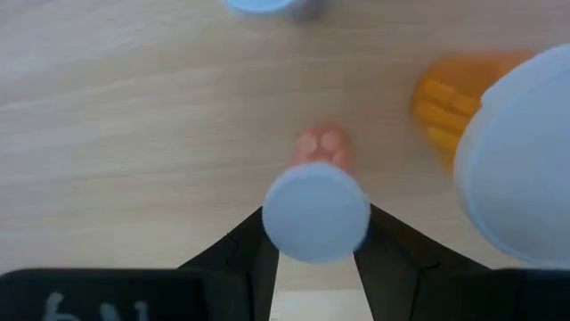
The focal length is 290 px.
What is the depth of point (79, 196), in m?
0.188
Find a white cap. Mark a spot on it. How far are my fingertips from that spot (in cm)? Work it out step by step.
Where the fingertips would meet: at (310, 210), depth ~ 10.9 cm
White cap: at (315, 204), depth ~ 7.1 cm
Ahead = object depth - fingertip depth = 7.1 - 10.9 = -3.8 cm
Right of the fingertips ~ -0.2 cm
Down from the fingertips ~ -0.8 cm
Distance = sqrt(ahead**2 + right**2 + down**2) = sqrt((-3.8)**2 + (-0.2)**2 + (-0.8)**2) = 3.9 cm
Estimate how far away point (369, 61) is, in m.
0.122
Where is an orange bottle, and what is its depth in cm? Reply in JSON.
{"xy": [454, 84], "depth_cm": 10.4}
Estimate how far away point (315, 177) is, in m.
0.069
